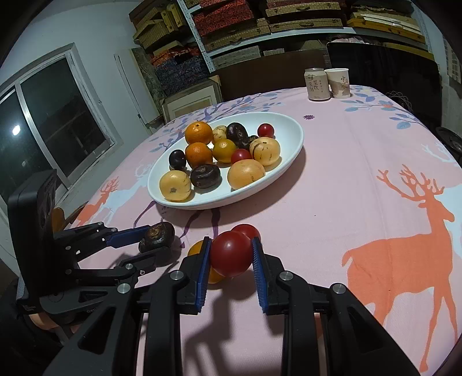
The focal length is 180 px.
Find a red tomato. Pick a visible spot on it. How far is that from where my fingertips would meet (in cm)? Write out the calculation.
Where the fingertips would meet: pixel (233, 246), depth ≈ 12.9 cm
Red tomato: pixel (231, 254), depth ≈ 10.1 cm
Ahead = object depth − fingertip depth = 10.1 − 12.9 = -2.8 cm
Right of the fingertips ≈ -0.2 cm
Down from the fingertips ≈ -0.3 cm
Straight-line distance = √(ahead² + right² + down²) = √((-2.8)² + (-0.2)² + (-0.3)²) = 2.8 cm
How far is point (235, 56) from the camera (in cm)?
106.1
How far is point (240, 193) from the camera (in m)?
0.172
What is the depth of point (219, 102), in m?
1.266
